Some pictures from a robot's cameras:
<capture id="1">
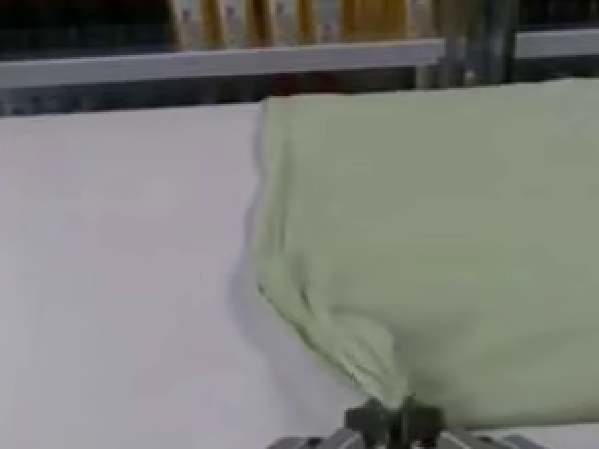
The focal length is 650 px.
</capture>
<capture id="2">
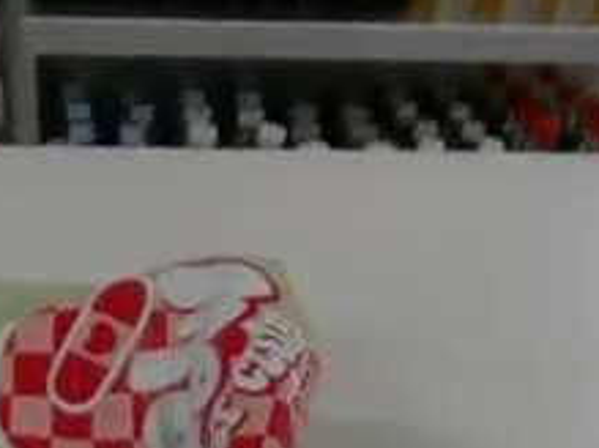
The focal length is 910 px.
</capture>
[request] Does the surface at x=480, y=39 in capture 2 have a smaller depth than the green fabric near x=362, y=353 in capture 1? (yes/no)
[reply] No.
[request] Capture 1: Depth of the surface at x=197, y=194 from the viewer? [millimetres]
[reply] 417 mm.
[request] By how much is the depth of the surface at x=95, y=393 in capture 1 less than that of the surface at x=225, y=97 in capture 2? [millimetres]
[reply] 964 mm.
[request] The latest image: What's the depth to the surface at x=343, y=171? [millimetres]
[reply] 514 mm.
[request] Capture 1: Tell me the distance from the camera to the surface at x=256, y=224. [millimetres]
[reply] 372 mm.
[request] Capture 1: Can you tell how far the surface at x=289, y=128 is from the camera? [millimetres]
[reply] 500 mm.
